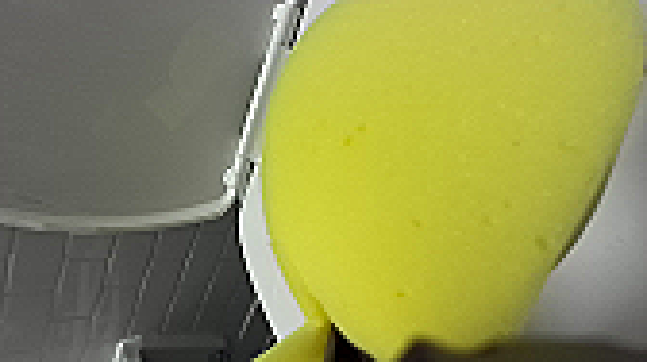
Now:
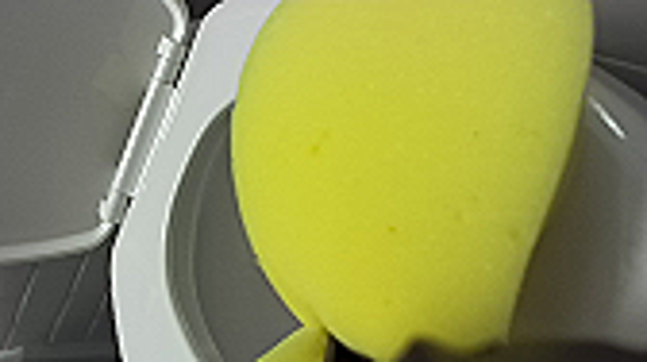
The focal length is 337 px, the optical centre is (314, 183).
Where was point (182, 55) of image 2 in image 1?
[297, 17]
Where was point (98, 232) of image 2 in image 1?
[222, 201]
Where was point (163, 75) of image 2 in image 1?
[280, 37]
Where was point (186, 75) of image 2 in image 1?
[303, 34]
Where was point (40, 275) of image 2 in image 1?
[150, 265]
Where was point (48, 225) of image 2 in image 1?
[180, 194]
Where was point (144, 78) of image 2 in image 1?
[262, 43]
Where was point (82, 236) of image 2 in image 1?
[208, 205]
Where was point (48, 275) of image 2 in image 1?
[157, 266]
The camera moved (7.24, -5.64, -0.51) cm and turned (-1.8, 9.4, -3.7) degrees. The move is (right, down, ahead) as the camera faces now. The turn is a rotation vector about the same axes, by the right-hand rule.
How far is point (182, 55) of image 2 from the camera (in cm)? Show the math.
Same point in image 1: (297, 17)
Lens distortion: small
Without the rotation = (297, 17) rotated by (1.8, -9.4, 3.7) degrees = (252, -2)
Parallax in x = 252 − 182 = 70 px
Pixels from centre = 252 − 314 = -62 px
Depth = (focal length × move right − pixels from centre × move ahead) ÷ parallax = (337 × 7.24 − (-62) × (-0.51)) ÷ 70 = (2439.88 − 31.62) ÷ 70 = 2408.26 ÷ 70 = 34.4 cm
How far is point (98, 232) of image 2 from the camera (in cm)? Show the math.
Same point in image 1: (222, 201)
Lens distortion: small
Without the rotation = (222, 201) rotated by (1.8, -9.4, 3.7) degrees = (159, 183)
Parallax in x = 159 − 98 = 61 px
Pixels from centre = 159 − 314 = -155 px
Depth = (focal length × move right − pixels from centre × move ahead) ÷ parallax = (337 × 7.24 − (-155) × (-0.51)) ÷ 61 = (2439.88 − 79.05) ÷ 61 = 2360.83 ÷ 61 = 38.7 cm
